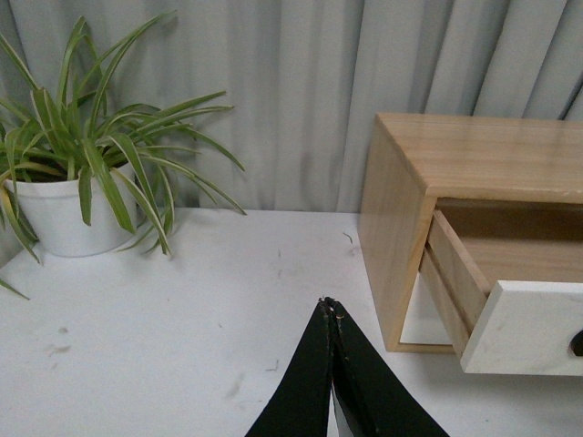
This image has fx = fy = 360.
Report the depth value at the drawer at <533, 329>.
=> 22.6 centimetres
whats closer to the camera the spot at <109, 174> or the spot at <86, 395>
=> the spot at <86, 395>
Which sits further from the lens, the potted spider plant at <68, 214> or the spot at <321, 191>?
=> the spot at <321, 191>
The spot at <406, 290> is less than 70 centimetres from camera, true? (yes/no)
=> yes
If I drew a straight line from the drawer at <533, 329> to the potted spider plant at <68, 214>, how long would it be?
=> 52.5 centimetres
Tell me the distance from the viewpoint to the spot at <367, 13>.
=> 49.2 centimetres
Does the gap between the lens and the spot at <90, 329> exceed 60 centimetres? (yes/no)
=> no
